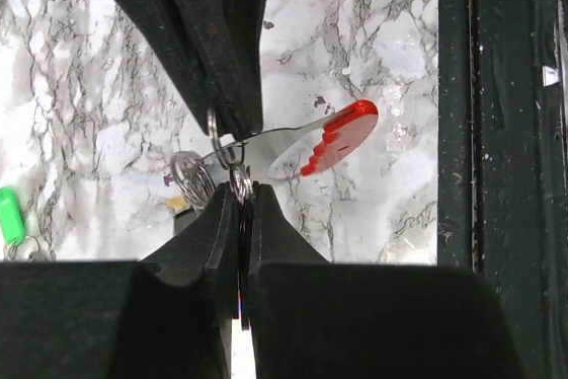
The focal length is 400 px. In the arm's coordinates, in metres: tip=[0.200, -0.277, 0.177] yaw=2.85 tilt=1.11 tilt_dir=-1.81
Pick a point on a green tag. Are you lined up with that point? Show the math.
Green tag: at (8, 213)
Where the gripper would land if it went straight down: (280, 216)
Error right in the picture ≈ -0.218 m
Error up in the picture ≈ 0.003 m
Picture right, in the arm's axes = (cos(yaw), sin(yaw)) = (cos(2.85), sin(2.85)) = (-0.958, 0.287)
Picture up, in the arm's axes = (-sin(yaw), cos(yaw)) = (-0.287, -0.958)
Move = error right · picture right + error up · picture up = -0.218 · (-0.958, 0.287) + 0.003 · (-0.287, -0.958) = (0.208, -0.065) m
Target = tip + move = (0.200, -0.277) + (0.208, -0.065) = (0.408, -0.342) m
Distance to move = √(0.208² + (-0.065)²) = 0.218 m
Lined up (within 0.02 m)? 0.218 ≥ 0.02, so no
